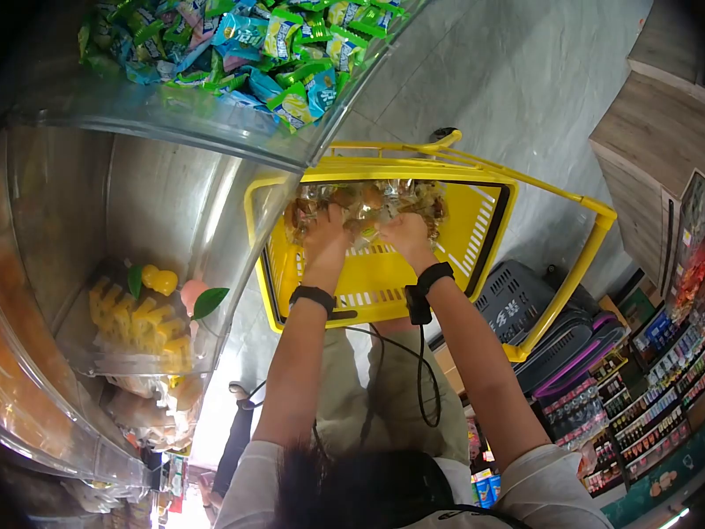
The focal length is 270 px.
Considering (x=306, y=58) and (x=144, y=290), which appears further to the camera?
(x=144, y=290)

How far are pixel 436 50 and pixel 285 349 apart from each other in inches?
33.25

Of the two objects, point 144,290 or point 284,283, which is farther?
point 284,283

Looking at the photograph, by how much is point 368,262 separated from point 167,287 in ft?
1.324

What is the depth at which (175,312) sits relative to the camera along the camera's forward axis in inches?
13.35

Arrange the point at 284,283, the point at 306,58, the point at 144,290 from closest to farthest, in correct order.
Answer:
the point at 306,58 → the point at 144,290 → the point at 284,283

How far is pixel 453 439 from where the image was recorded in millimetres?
381

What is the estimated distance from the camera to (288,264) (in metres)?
0.552

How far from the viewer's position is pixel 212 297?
285mm

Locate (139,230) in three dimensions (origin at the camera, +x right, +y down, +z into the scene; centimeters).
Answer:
(-30.7, -5.0, 29.8)

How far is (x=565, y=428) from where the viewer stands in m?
1.038

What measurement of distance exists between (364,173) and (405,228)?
0.156 meters

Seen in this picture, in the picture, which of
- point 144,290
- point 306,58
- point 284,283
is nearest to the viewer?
point 306,58

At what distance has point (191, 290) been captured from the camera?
0.981ft

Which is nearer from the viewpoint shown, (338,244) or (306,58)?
(306,58)

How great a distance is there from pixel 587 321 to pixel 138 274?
138.2 cm

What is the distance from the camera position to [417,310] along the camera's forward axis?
403 millimetres

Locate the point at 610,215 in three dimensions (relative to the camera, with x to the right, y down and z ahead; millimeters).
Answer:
(375, -76, 255)

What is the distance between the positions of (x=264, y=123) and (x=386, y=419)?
46.4cm

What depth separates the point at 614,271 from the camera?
1.231 meters

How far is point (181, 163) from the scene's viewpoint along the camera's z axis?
0.834ft

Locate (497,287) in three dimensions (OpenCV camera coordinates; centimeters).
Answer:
(63.1, 9.6, 105.7)

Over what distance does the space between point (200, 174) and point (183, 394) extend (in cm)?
36.6
